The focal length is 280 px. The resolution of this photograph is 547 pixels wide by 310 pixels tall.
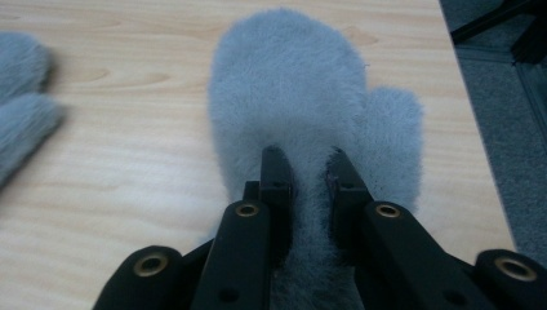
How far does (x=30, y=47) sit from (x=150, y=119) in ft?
0.33

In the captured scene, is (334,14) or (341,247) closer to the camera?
(341,247)

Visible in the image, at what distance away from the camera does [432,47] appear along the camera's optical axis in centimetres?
23.2

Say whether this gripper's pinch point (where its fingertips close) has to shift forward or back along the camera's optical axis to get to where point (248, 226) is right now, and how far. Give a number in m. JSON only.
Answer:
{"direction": "back", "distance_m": 0.047}

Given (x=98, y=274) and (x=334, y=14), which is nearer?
(x=98, y=274)

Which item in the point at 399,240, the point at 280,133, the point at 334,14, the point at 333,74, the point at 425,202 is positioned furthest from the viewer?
the point at 334,14

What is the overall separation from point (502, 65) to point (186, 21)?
130.7cm

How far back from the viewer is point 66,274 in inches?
5.70

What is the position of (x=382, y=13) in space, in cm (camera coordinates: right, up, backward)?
(10.1, 13.0, -25.7)

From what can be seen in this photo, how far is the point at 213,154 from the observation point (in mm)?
181

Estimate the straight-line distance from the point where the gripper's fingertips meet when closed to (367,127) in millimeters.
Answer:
38

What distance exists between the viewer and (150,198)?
166 millimetres

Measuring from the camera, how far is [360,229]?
7.5 cm

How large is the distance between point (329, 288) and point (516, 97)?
1.29 metres

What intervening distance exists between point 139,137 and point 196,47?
0.10m

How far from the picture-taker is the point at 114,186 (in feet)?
0.56

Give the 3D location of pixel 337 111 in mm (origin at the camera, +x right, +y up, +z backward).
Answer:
(28, 19, -123)

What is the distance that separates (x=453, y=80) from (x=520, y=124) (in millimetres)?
1020

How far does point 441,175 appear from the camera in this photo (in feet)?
0.56

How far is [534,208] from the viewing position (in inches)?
31.49

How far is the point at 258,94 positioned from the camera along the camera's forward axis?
11.8cm

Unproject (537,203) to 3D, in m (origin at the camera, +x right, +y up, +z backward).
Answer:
(0.766, -0.141, -0.808)

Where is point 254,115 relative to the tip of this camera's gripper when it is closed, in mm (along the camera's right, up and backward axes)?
(-16, 22, -2)

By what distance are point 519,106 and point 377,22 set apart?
1.07 m

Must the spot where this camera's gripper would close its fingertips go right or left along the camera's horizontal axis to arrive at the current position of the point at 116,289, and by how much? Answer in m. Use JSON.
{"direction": "left", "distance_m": 0.036}

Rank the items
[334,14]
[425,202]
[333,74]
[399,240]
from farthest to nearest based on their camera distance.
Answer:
1. [334,14]
2. [425,202]
3. [333,74]
4. [399,240]

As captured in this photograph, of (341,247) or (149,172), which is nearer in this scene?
(341,247)
